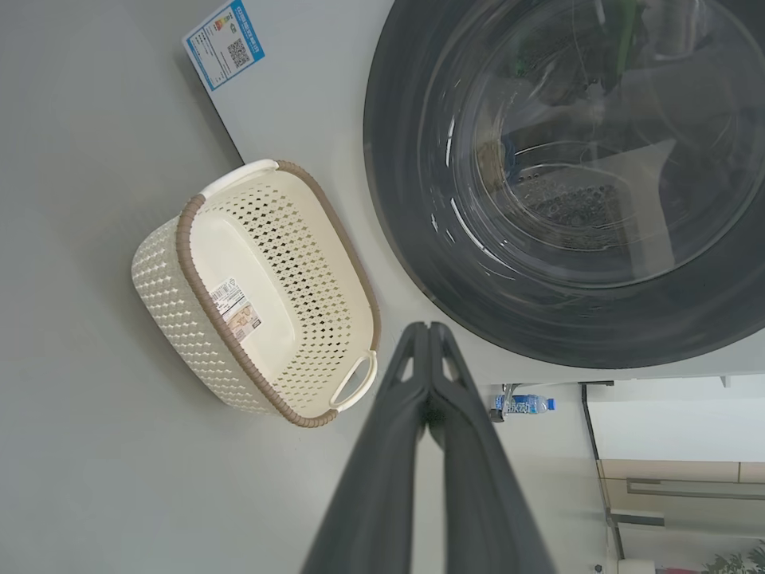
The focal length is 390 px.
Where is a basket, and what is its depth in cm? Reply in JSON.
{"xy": [252, 285], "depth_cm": 55.5}
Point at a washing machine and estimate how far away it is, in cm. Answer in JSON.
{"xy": [627, 174], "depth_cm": 41.0}
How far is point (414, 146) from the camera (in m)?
0.417
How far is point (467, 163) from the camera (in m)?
0.454
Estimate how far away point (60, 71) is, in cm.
39.0
